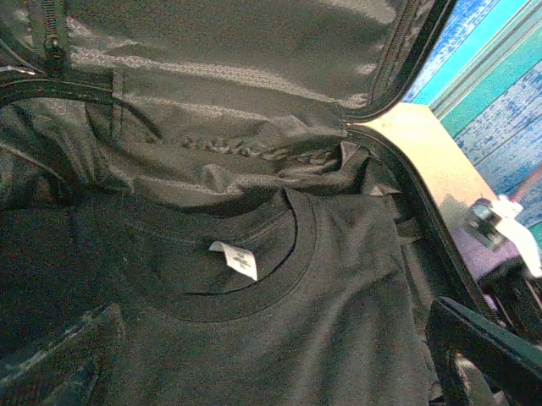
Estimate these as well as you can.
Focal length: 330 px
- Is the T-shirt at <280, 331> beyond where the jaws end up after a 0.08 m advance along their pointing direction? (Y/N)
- Y
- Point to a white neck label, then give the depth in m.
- <235, 259>, 0.24 m
